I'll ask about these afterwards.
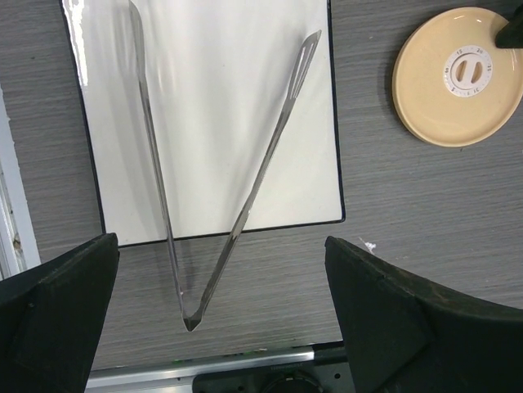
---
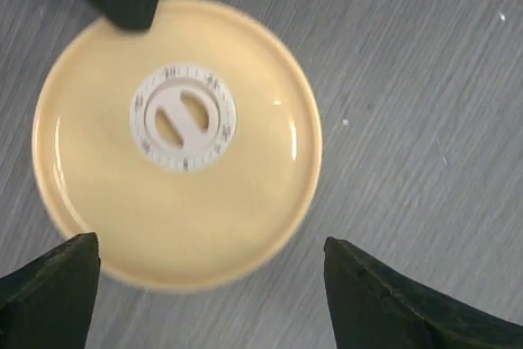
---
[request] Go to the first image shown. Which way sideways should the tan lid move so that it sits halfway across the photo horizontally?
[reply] left
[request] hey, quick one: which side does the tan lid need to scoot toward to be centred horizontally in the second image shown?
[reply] right
